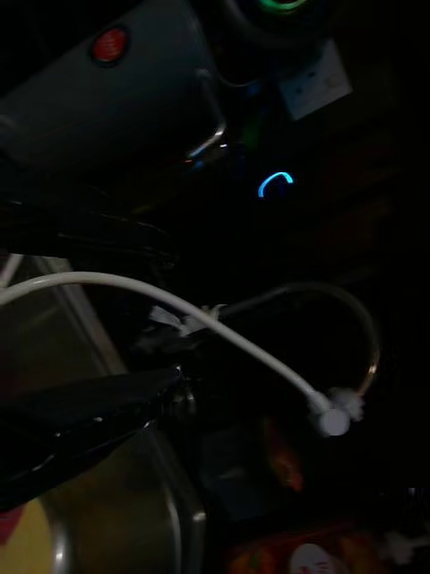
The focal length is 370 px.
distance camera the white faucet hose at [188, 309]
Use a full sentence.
The z-distance from the camera to the white faucet hose at [188, 309] is 38.3 cm.
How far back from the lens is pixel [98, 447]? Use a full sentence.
Pixel [98, 447] lies at roughly 7.1 cm from the camera.
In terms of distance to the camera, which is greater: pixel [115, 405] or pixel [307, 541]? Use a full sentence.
Of pixel [115, 405] and pixel [307, 541], the one sitting further away is pixel [307, 541].
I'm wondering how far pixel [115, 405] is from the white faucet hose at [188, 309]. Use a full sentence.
The direct distance between the white faucet hose at [188, 309] and pixel [115, 405] works out to 30.7 cm.
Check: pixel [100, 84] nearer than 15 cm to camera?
no
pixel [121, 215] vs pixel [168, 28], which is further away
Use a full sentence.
Checking pixel [121, 215] against pixel [168, 28], the farther from the camera turns out to be pixel [168, 28].
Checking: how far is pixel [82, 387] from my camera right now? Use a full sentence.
The z-distance from the camera to pixel [82, 387] is 8.7 cm.
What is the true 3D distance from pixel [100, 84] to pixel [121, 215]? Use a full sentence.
In the real scene, pixel [100, 84] and pixel [121, 215] are separated by 35.6 cm, point to point.
